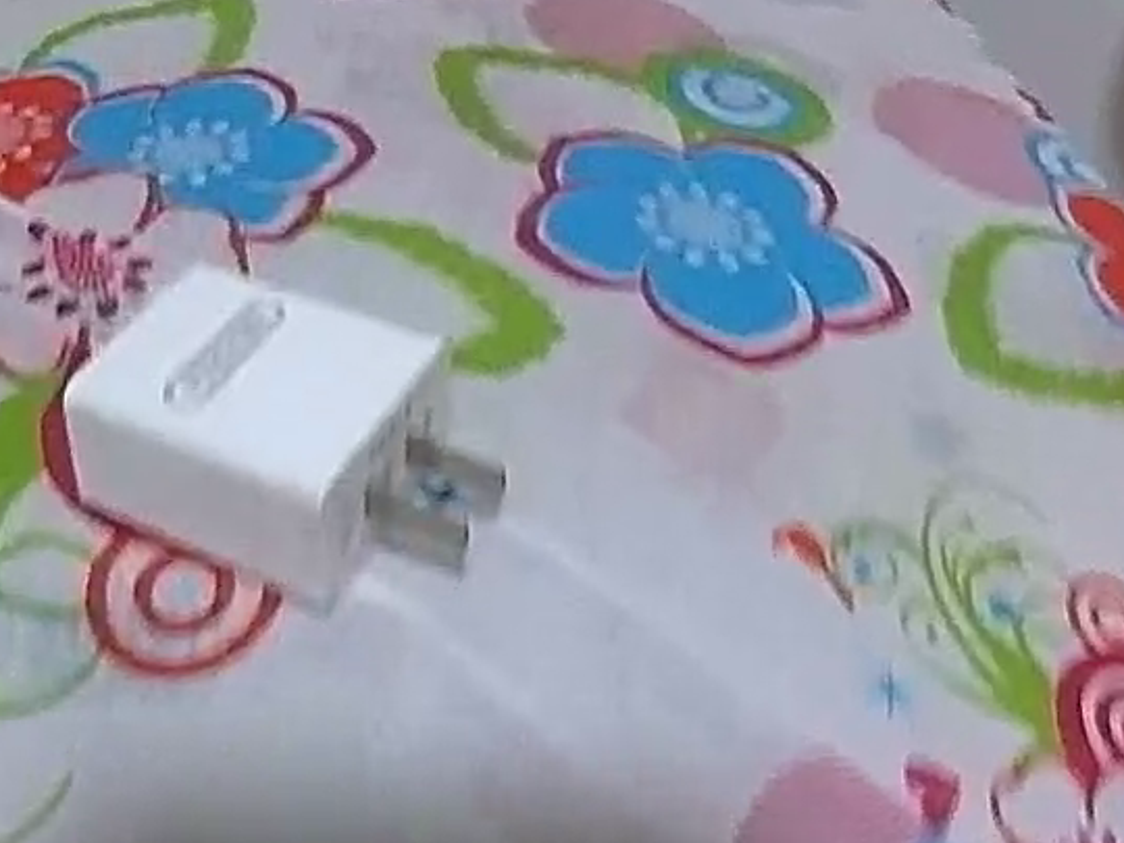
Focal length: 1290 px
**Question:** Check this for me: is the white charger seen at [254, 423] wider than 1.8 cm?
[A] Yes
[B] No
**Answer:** A

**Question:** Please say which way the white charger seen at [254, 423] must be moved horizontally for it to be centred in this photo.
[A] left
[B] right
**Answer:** B

